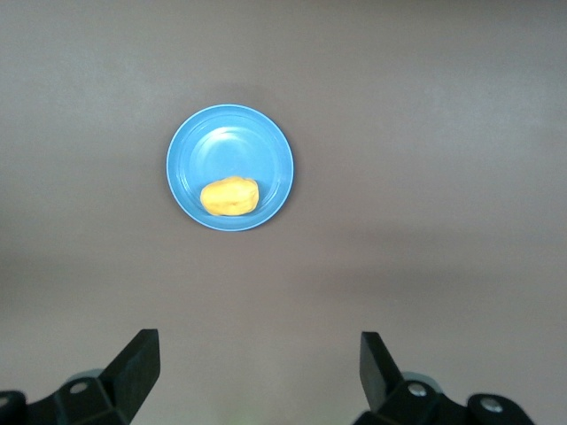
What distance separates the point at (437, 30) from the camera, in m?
Roughly 0.534 m.
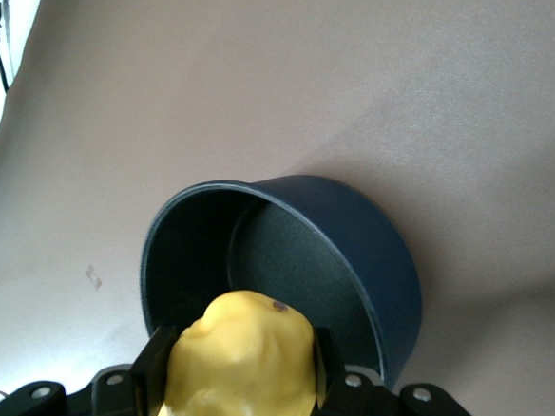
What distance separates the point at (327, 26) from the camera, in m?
Roughly 0.232 m.
